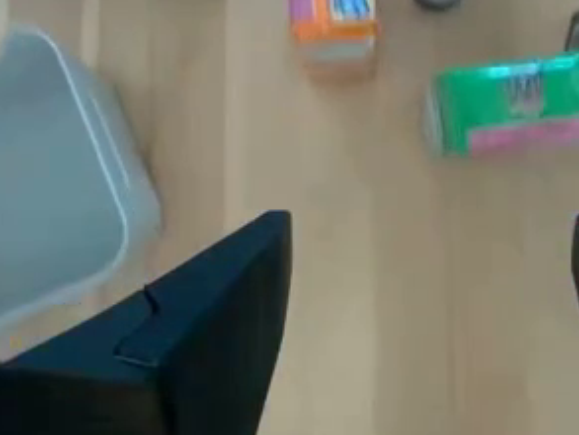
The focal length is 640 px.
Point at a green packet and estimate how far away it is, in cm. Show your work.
Pixel: (516, 103)
Endpoints: (505, 63), (517, 147)
Size in the image = √((517 - 505)² + (147 - 63)²) = 85 px
Real size ≈ 3.8 cm
Distance = focal length · real size / size in the image = 640 · 3.8 / 85 = 28.6 cm
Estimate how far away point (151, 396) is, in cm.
5.6
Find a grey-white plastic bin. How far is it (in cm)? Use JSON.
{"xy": [12, 133], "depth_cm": 40.3}
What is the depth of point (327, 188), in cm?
40.6
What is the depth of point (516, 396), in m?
0.397
